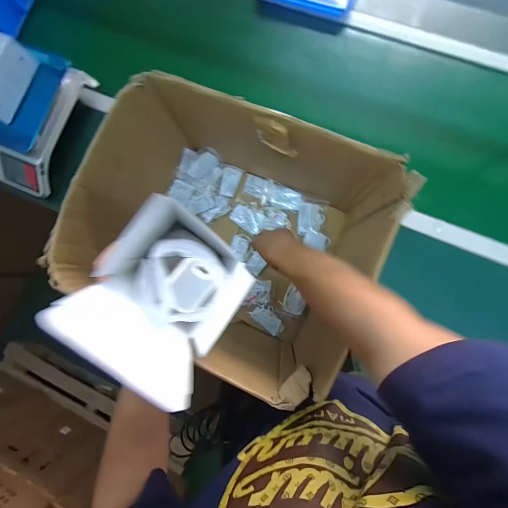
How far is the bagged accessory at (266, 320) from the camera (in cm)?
58.2
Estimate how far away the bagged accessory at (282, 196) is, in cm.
60.0
